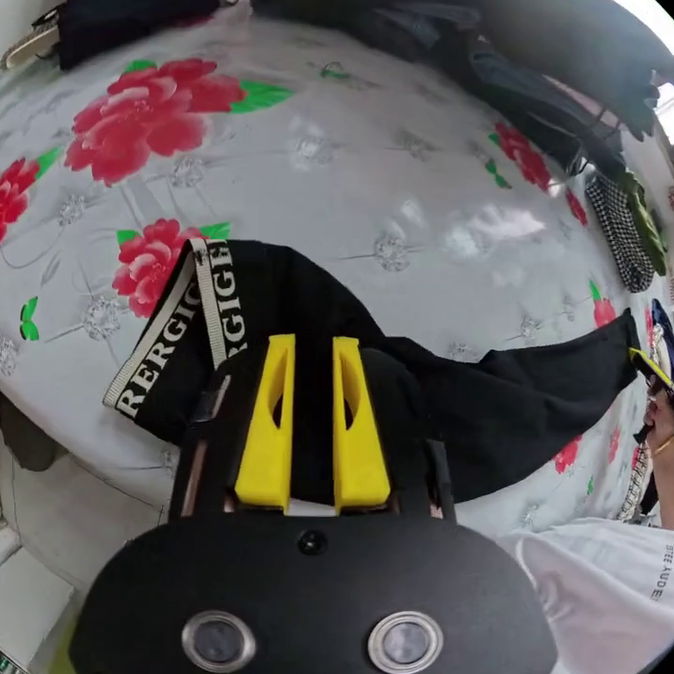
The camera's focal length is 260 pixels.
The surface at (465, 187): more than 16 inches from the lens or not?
No.
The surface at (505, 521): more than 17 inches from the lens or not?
No.
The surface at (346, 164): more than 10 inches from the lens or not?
No.
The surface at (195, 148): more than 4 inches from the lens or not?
Yes.
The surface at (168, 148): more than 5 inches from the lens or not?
Yes.
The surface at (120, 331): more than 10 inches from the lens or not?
No.
